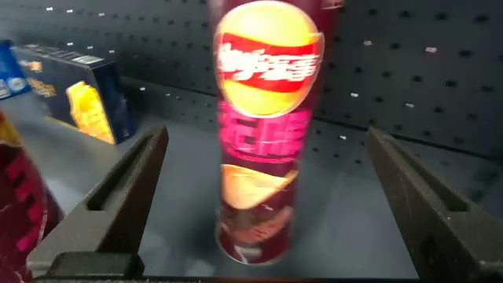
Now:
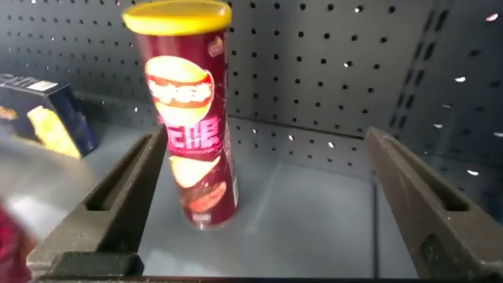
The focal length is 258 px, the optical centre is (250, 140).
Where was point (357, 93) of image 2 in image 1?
[471, 95]
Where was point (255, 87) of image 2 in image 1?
[330, 79]
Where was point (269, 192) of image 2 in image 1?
[333, 207]
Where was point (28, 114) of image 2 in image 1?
[67, 90]
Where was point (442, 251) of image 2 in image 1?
on the gripper
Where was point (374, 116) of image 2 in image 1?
[486, 124]
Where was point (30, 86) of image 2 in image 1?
[74, 59]
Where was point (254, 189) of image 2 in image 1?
[314, 201]
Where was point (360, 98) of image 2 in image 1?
[472, 101]
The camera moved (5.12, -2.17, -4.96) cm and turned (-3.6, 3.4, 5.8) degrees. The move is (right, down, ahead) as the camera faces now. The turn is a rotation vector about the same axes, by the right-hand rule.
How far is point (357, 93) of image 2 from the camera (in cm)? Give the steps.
Same point in image 1: (471, 95)
Lens distortion: small
With the camera's turn undone = (471, 95) rotated by (3.6, -3.4, -5.8) degrees = (443, 60)
Shift in x = 443 - 357 = 86 px
Pixels from centre = 443 - 250 = 193 px
Depth = (focal length × move right - pixels from centre × move ahead) / shift = (258 × 5.12 - 193 × (-4.96)) / 86 = (1320.96 - (-957.28)) / 86 = 2278.24 / 86 = 26.5 cm
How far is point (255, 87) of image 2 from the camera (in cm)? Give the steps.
Same point in image 1: (330, 79)
Lens distortion: small
With the camera's turn undone = (330, 79) rotated by (3.6, -3.4, -5.8) degrees = (307, 56)
Shift in x = 307 - 255 = 52 px
Pixels from centre = 307 - 250 = 57 px
Depth = (focal length × move right - pixels from centre × move ahead) / shift = (258 × 5.12 - 57 × (-4.96)) / 52 = (1320.96 - (-282.72)) / 52 = 1603.68 / 52 = 30.8 cm
